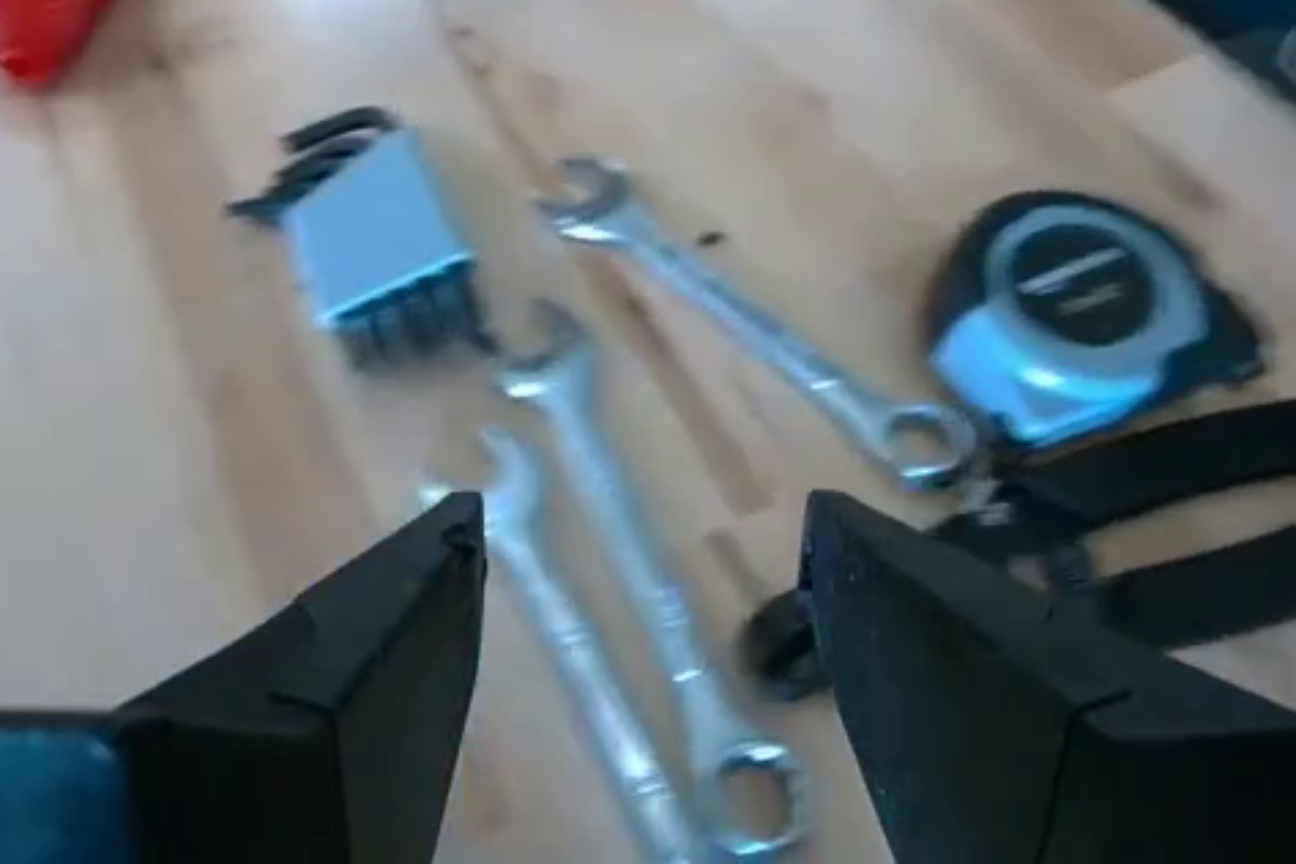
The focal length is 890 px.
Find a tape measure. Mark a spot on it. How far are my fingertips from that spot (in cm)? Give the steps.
Where the fingertips would meet: pixel (659, 534), depth ≈ 11.0 cm
Tape measure: pixel (1078, 291), depth ≈ 20.8 cm
Ahead = object depth - fingertip depth = 20.8 - 11.0 = 9.8 cm
Right of the fingertips ≈ 10.8 cm
Down from the fingertips ≈ -4.0 cm
Straight-line distance = √(ahead² + right² + down²) = √(9.8² + 10.8² + (-4.0)²) = 15.1 cm
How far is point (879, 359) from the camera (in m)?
0.23
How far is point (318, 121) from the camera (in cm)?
28.5
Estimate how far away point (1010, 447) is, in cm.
20.6
